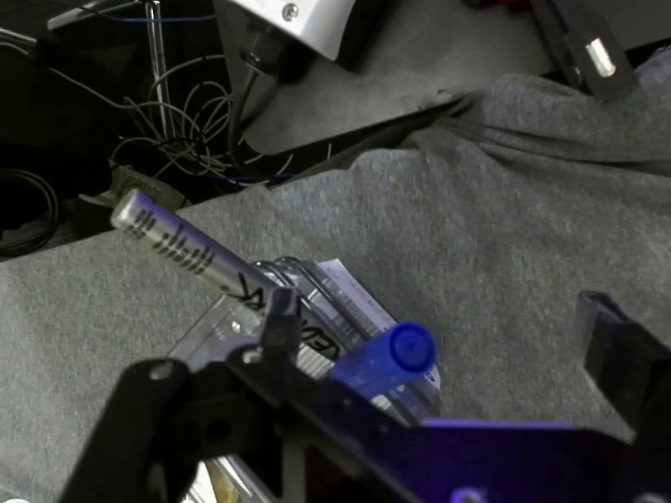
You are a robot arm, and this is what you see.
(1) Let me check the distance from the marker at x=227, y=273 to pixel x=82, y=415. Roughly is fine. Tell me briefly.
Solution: The marker at x=227, y=273 and pixel x=82, y=415 are 10 in apart.
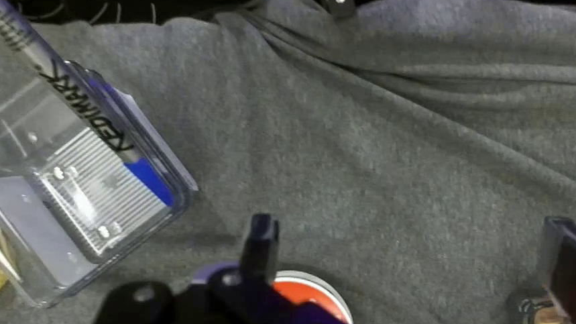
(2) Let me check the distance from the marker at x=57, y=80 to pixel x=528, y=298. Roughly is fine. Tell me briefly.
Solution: The marker at x=57, y=80 and pixel x=528, y=298 are 13 in apart.
